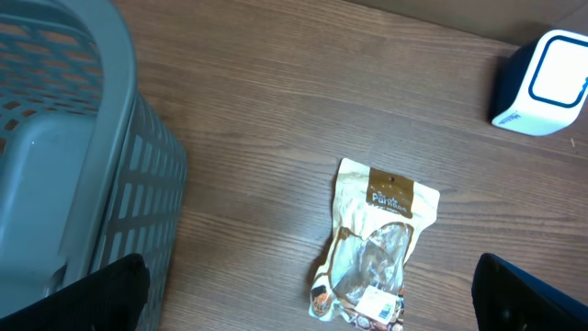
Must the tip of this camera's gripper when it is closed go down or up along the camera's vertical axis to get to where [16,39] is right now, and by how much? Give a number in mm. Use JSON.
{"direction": "up", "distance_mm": 135}

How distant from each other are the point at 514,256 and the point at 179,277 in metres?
0.488

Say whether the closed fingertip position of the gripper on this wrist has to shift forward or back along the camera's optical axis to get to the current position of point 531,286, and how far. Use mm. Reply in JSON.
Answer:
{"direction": "back", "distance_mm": 26}

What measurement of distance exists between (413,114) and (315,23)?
0.211 m

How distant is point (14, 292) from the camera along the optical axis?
14.88 inches

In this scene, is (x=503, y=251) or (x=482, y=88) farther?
(x=482, y=88)

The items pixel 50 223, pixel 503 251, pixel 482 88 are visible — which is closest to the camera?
pixel 50 223

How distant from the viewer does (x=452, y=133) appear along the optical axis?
1.503ft

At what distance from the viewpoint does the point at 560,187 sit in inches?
17.86

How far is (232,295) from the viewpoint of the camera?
41.5 centimetres

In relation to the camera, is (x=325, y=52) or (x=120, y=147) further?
(x=325, y=52)

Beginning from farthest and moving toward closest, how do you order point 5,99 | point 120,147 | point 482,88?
point 482,88, point 5,99, point 120,147

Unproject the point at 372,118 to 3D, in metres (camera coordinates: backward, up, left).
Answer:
(-0.457, 0.074, -0.117)

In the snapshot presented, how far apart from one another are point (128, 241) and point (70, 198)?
24.2 centimetres

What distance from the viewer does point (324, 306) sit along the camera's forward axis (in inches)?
15.36

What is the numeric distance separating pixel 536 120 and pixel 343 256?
33.2cm

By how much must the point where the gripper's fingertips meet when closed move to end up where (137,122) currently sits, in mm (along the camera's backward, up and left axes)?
(-131, 67, 120)

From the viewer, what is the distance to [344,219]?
417mm

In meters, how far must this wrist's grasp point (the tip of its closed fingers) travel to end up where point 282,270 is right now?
0.346

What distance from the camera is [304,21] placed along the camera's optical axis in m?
0.474

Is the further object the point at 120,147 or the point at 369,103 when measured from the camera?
the point at 369,103

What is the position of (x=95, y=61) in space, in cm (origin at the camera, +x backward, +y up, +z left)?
(-26.0, 9.3, 17.7)

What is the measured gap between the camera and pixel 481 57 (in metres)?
0.476

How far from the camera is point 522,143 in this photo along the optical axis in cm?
46.0

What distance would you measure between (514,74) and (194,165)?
0.485 meters

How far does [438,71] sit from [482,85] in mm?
74

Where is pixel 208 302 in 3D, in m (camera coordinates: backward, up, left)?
(-0.413, -0.190, 0.122)
